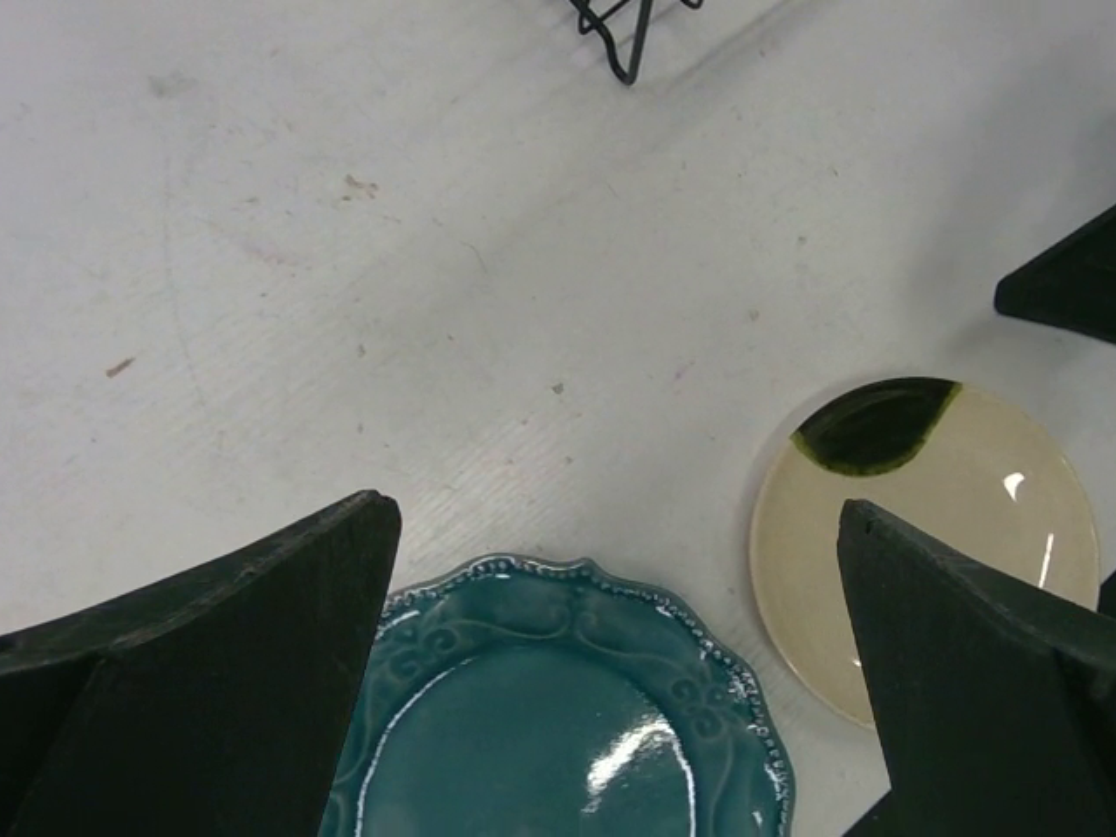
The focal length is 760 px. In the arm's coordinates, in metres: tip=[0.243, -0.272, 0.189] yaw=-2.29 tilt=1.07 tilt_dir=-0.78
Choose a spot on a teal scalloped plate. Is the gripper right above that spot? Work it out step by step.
Teal scalloped plate: at (558, 715)
Where the gripper would land: (588, 541)
Offset right in the image ≈ -0.011 m
Offset up in the image ≈ -0.069 m
Image right, in the arm's axes = (cos(yaw), sin(yaw)) = (cos(-2.29), sin(-2.29)) = (-0.659, -0.752)
Image up, in the arm's axes = (-sin(yaw), cos(yaw)) = (0.752, -0.659)
Move = offset right · image right + offset up · image up = -0.011 · (-0.659, -0.752) + (-0.069) · (0.752, -0.659) = (-0.045, 0.054) m
New position = tip + move = (0.243, -0.272) + (-0.045, 0.054) = (0.198, -0.218) m
Distance to move = √((-0.045)² + 0.054²) = 0.070 m
Lined up (within 0.02 m)? 0.070 ≥ 0.02, so no
